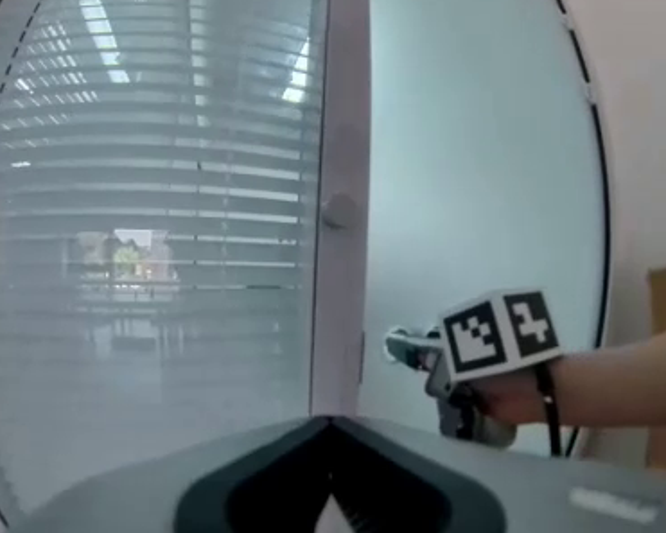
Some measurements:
Input: How far back from the lens is the spot at (496,415)?
Output: Approx. 21.9cm.
Input: Is the separation between the spot at (96,424) and the camera under 10cm? (Y/N)
Output: N.
Input: What's the depth to the spot at (289,146)?
Output: Approx. 23.2cm.
Input: please estimate depth for the spot at (92,210)
Output: Approx. 16.7cm.
Input: distance from camera to the spot at (275,115)?
Output: Approx. 22.5cm.
